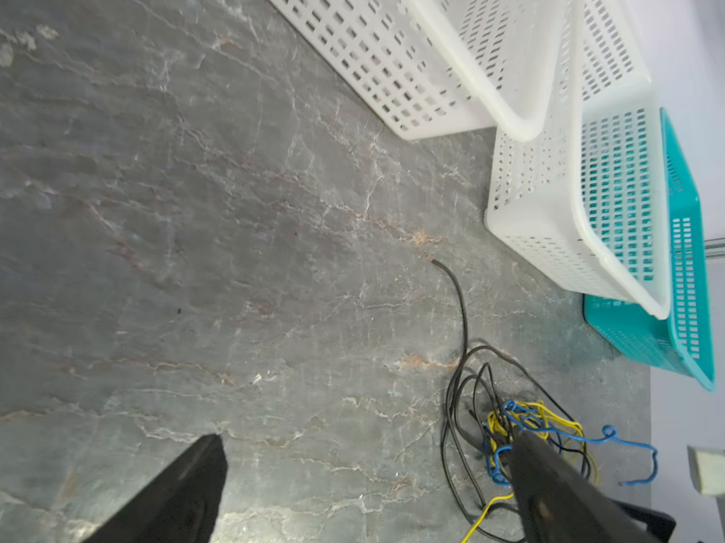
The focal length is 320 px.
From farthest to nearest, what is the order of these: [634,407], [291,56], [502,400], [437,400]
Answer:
[634,407] → [502,400] → [437,400] → [291,56]

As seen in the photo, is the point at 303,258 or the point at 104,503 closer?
the point at 104,503

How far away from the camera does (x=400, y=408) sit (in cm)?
25.4

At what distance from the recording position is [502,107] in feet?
0.617

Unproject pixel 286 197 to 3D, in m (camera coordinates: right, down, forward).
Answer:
(-0.051, -0.047, 0.216)

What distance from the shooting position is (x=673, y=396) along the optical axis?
2.080 ft

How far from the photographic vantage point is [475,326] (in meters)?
0.323

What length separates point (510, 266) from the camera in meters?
0.373

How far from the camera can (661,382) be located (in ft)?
2.139

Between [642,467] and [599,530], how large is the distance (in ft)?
2.418

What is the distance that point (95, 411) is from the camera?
148mm

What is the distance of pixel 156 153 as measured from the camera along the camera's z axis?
17.3cm

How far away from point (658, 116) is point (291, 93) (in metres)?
0.518

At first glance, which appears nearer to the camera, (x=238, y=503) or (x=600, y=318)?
(x=238, y=503)

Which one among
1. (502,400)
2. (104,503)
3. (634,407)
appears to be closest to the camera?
(104,503)

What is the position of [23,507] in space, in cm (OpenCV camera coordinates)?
(-13.9, 9.1, 13.2)

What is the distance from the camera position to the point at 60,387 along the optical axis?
142 millimetres

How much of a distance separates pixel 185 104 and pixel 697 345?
76.2cm

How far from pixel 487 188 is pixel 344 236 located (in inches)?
8.11

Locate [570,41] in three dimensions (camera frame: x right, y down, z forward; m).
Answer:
(0.185, -0.191, 0.285)

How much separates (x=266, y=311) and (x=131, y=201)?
8.9 cm

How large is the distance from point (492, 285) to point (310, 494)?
0.833 feet

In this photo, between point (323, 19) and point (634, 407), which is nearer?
point (323, 19)
